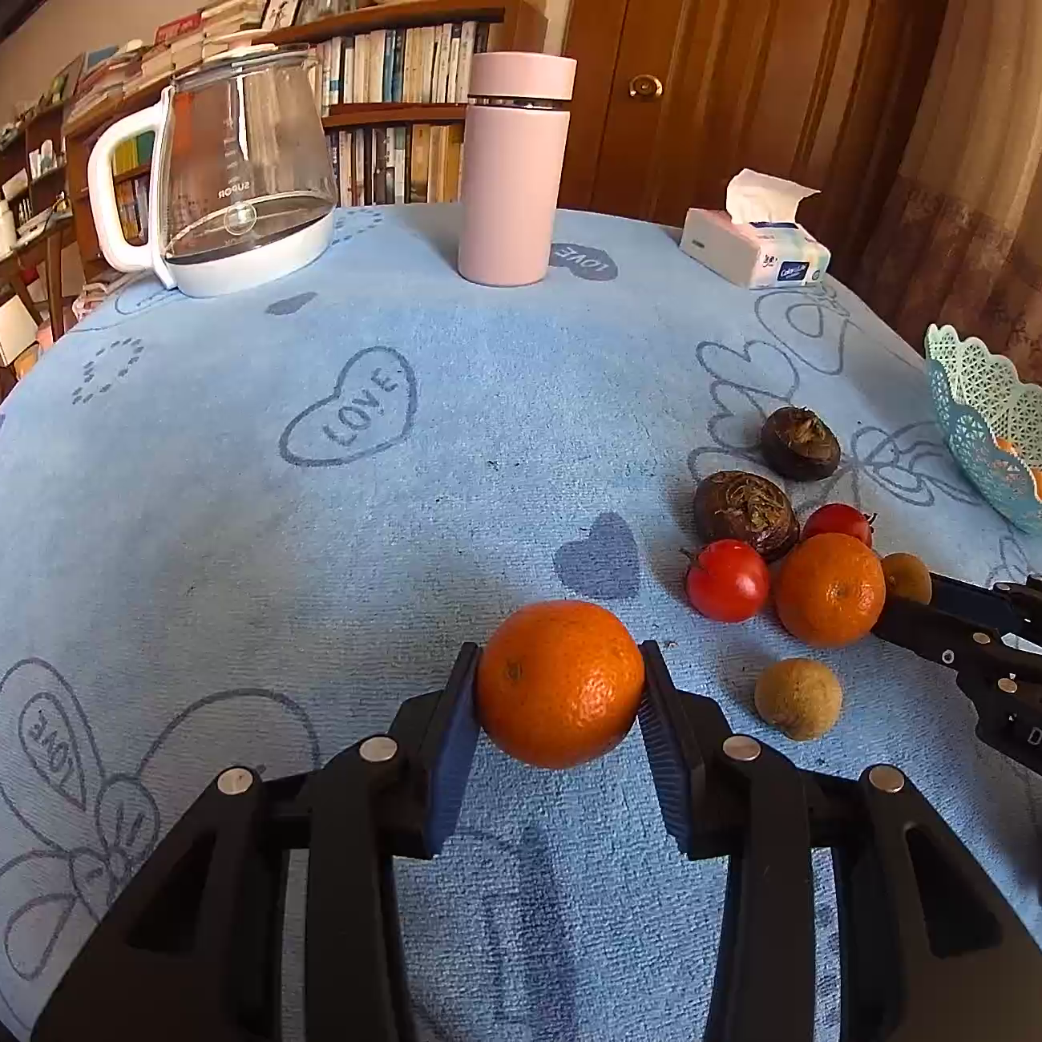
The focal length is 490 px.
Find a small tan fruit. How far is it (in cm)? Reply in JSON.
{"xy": [797, 692], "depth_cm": 12.5}
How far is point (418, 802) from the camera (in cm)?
6.7
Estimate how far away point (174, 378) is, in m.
0.20
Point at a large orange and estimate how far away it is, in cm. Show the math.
Position in the image: (562, 671)
Edges: (476, 684), (643, 684)
Apparent size = 643 − 476 = 167 px
True size ≈ 3.5 cm
Depth = focal length × true size / apparent size = 490 × 3.5 / 167 = 10.3 cm
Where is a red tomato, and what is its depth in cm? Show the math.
Position in the image: (726, 583)
Edges: (727, 539), (727, 621)
Apparent size = 621 − 539 = 82 px
True size ≈ 2.7 cm
Depth = focal length × true size / apparent size = 490 × 2.7 / 82 = 16.1 cm
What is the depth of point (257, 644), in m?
0.13
